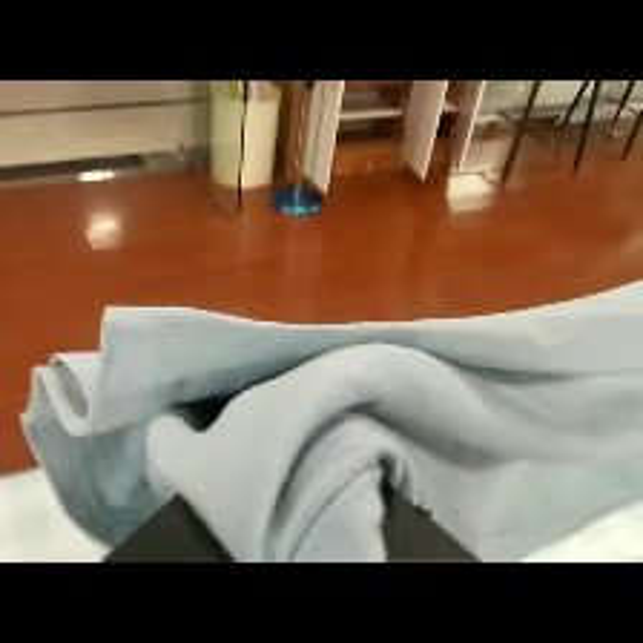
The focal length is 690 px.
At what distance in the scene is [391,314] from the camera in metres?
2.554

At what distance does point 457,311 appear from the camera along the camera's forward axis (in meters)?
2.612

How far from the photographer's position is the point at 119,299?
244.8 centimetres

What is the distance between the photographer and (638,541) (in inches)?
33.30
